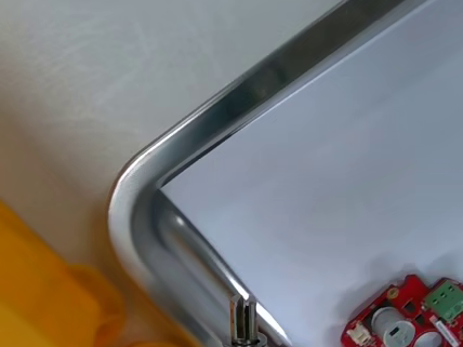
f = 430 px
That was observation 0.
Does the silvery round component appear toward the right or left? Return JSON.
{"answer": "right"}
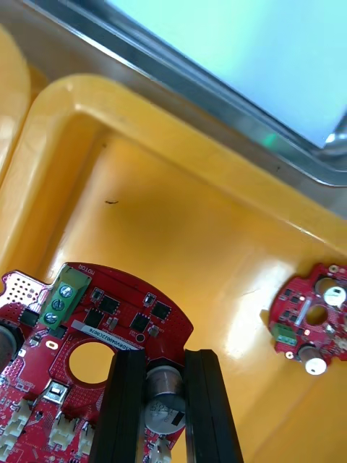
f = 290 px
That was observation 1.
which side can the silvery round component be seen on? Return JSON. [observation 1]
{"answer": "right"}
